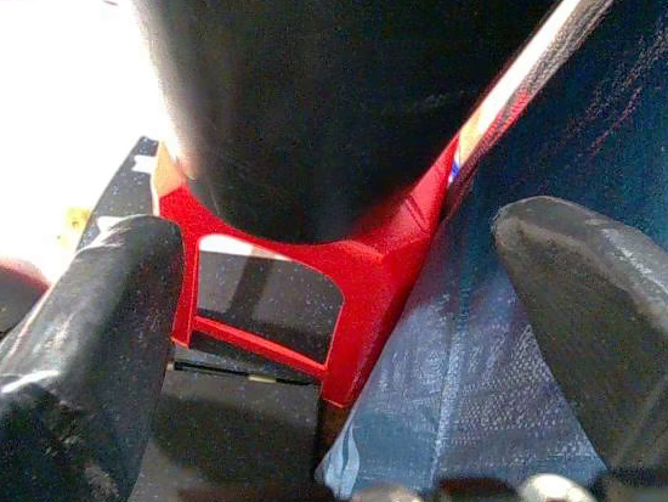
checking depth order, point (x=101, y=334) or point (x=661, y=5) nearer the camera? -> point (x=101, y=334)
Out of point (x=284, y=402) and point (x=58, y=300), which is closer in? -> point (x=58, y=300)
Order point (x=318, y=72) and point (x=151, y=52) by distance to the camera: which is closest? -> point (x=318, y=72)
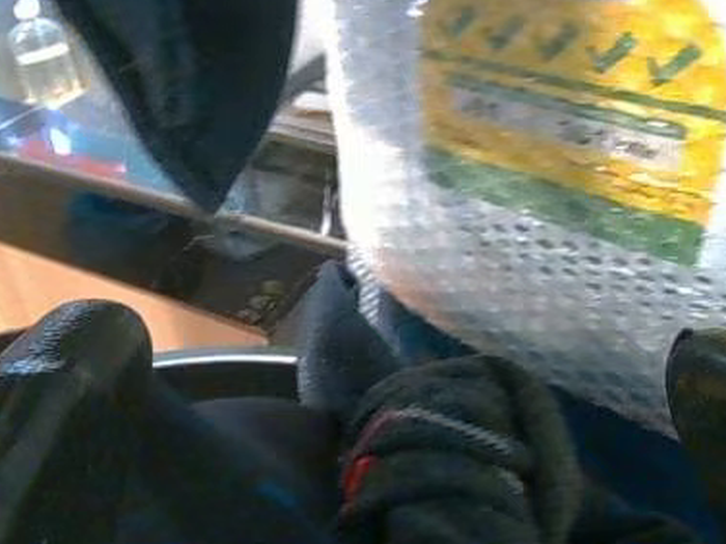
checking depth order, point (x=408, y=136) or the yellow sticker near (x=576, y=74) nearer the camera? -> yellow sticker near (x=576, y=74)
Out of point (x=692, y=72) and point (x=41, y=502), which is closer in? -> point (x=41, y=502)
Order point (x=365, y=284) and point (x=282, y=539) by distance to the camera: which is closest? -> point (x=282, y=539)
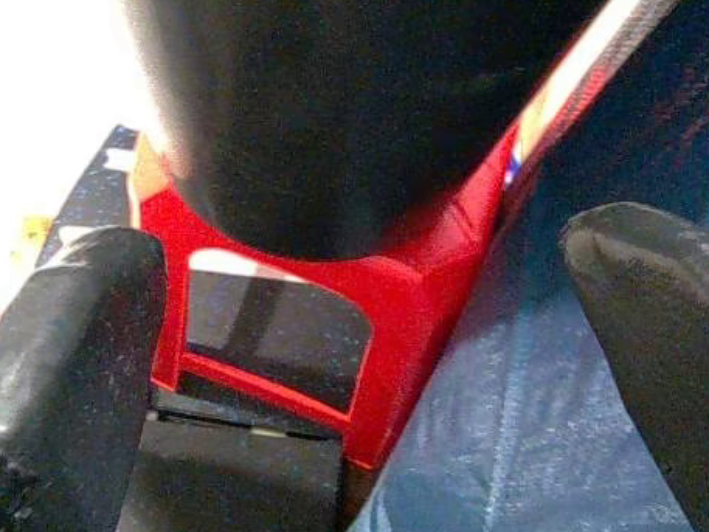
checking depth order, point (x=27, y=158) or the red stool near (x=410, y=278) nearer the camera? -> red stool near (x=410, y=278)
Out of point (x=672, y=262) and point (x=422, y=515), which is closer in? -> point (x=672, y=262)
Order point (x=290, y=149) and point (x=638, y=374) by distance to the camera: which is closest? -> point (x=638, y=374)
